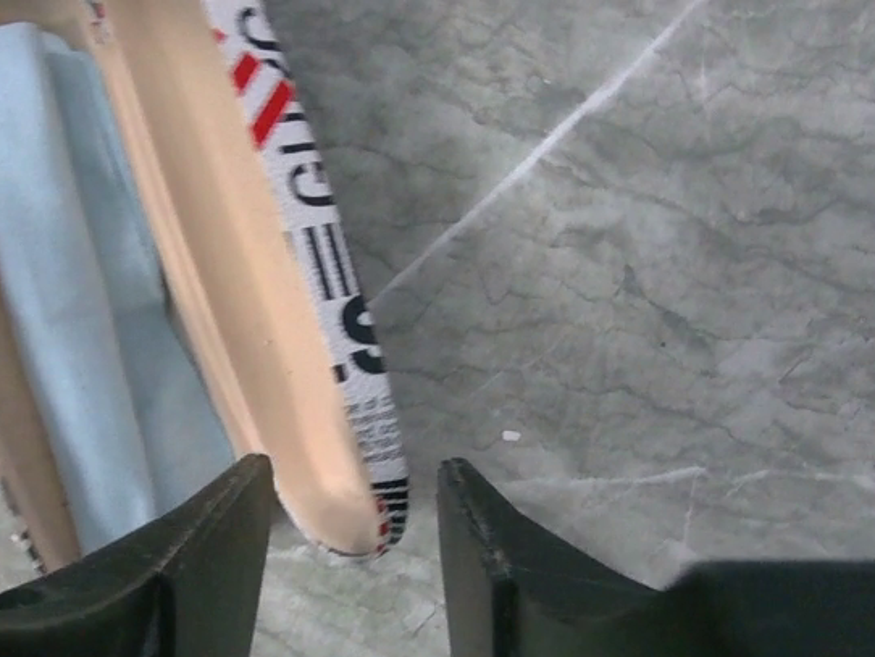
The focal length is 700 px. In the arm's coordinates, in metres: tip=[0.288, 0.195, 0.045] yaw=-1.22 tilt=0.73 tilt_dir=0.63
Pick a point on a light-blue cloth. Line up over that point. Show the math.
Light-blue cloth: at (20, 96)
Going straight down, the gripper lands at: (396, 431)
Error right in the image ≈ -0.082 m
Error up in the image ≈ 0.082 m
Image right, in the arm's axes = (cos(yaw), sin(yaw)) = (cos(-1.22), sin(-1.22)) = (0.344, -0.939)
Image up, in the arm's axes = (-sin(yaw), cos(yaw)) = (0.939, 0.344)
Move = error right × image right + error up × image up = -0.082 × (0.344, -0.939) + 0.082 × (0.939, 0.344) = (0.049, 0.105) m
Goal = tip + move = (0.288, 0.195) + (0.049, 0.105) = (0.337, 0.300) m
Length of the move = √(0.049² + 0.105²) = 0.116 m
Lined up to begin with (within 0.02 m)? 0.116 ≥ 0.02, so no
